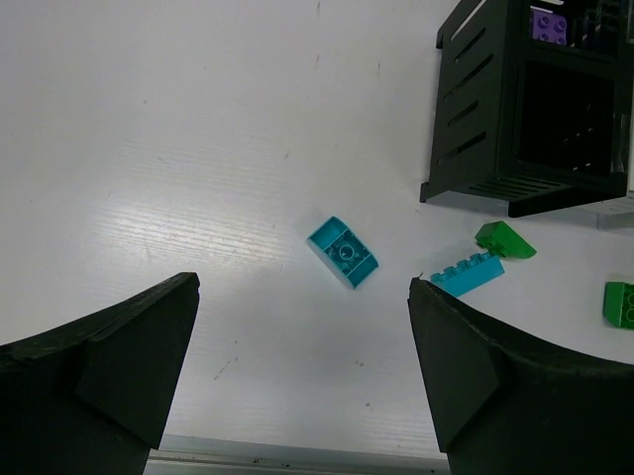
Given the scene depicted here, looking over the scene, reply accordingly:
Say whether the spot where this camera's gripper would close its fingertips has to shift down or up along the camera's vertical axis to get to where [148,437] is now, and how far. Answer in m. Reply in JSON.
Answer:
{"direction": "down", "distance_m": 0.039}

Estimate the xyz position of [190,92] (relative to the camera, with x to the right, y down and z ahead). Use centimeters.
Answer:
(-12.1, -14.2, 36.9)

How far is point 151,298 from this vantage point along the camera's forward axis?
114 millimetres

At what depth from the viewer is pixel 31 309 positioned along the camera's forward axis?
336mm

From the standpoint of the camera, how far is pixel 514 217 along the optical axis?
1.333ft

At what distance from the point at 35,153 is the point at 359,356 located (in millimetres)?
351

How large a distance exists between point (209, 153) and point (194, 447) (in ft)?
0.886

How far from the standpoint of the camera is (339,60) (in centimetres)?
39.3

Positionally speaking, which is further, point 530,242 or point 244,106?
point 530,242

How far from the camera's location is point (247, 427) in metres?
0.355

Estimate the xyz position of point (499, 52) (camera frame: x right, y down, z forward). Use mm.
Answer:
(133, -137, 281)

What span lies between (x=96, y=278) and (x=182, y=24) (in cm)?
25.5

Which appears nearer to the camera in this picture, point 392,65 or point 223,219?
point 223,219

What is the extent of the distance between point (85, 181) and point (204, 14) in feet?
0.648

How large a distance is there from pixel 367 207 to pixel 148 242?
0.209 metres

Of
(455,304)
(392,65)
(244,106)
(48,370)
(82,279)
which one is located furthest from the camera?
(392,65)

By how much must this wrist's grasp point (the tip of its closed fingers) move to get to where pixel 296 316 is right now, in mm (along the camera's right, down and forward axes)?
(-13, 54, 219)

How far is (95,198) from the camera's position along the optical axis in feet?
1.149

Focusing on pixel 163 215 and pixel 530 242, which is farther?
pixel 530 242

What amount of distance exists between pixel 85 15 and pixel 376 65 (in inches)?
11.15

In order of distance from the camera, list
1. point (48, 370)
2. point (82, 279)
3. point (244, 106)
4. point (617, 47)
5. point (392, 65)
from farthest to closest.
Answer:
point (392, 65)
point (244, 106)
point (82, 279)
point (617, 47)
point (48, 370)

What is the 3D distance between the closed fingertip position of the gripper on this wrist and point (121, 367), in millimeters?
71

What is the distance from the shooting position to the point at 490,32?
29.8 centimetres

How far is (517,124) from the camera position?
270 millimetres

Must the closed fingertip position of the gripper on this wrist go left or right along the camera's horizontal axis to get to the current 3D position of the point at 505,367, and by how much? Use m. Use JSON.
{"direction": "right", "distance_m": 0.042}

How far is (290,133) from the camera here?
0.380 meters

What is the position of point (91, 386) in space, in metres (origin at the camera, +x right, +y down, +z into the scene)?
(-0.047, 0.030, 0.081)
